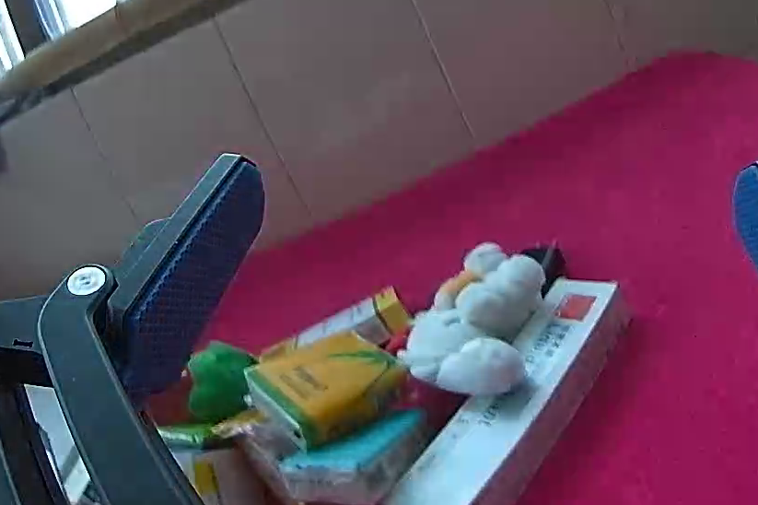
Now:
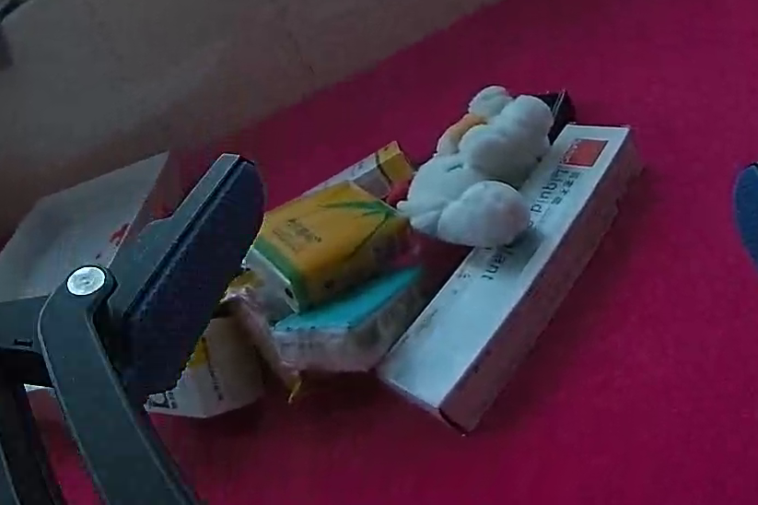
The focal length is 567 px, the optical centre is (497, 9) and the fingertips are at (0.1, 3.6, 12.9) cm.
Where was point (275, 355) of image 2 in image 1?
[283, 487]
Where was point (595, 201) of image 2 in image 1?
[586, 352]
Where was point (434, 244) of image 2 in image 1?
[433, 391]
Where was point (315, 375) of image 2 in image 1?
out of view
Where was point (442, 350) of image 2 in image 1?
[444, 488]
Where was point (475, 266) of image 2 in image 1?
[473, 413]
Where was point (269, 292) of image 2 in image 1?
[275, 429]
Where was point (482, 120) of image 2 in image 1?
[477, 277]
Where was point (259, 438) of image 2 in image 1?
out of view
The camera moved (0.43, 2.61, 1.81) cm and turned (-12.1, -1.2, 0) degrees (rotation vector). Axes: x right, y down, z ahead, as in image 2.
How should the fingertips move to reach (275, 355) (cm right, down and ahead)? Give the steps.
Match in image 1: (283, 487)
Lens distortion: too large to triangulate
Depth by eye ≈ 23.2 cm
Right of the camera ≈ -11.2 cm
Down from the camera ≈ 17.5 cm
From the fingertips = (right, down, depth) - fingertips = (-11.2, 17.5, 23.2) - (0.1, 3.6, 12.9) = (-11.3, 13.9, 10.3) cm
Between the fingers? no
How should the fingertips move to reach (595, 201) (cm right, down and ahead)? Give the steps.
Match in image 1: (586, 352)
Lens distortion: too large to triangulate
Depth by eye ≈ 26.2 cm
Right of the camera ≈ 4.8 cm
Down from the camera ≈ 9.4 cm
From the fingertips = (right, down, depth) - fingertips = (4.8, 9.4, 26.2) - (0.1, 3.6, 12.9) = (4.7, 5.8, 13.3) cm
Between the fingers? no
